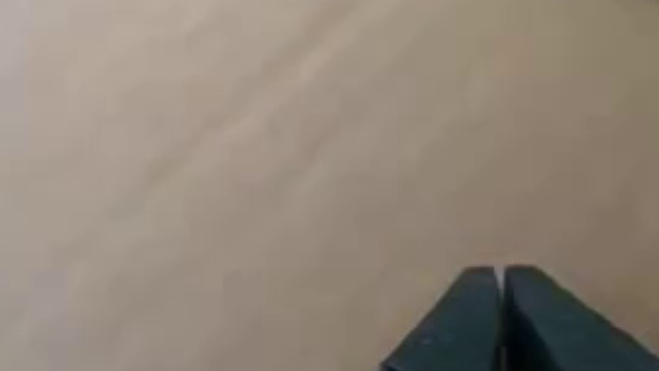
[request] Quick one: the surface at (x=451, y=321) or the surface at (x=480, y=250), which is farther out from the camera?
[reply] My answer is the surface at (x=480, y=250).
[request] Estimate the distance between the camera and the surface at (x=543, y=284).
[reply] Roughly 4 inches from the viewpoint.
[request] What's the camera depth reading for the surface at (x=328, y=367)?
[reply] About 5 inches from the camera.
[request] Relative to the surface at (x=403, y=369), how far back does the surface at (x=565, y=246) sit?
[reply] Just about 2 inches.
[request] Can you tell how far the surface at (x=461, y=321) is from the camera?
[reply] The surface at (x=461, y=321) sits about 3 inches away.
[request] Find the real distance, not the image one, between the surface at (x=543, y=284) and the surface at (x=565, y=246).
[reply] roughly 1 inch
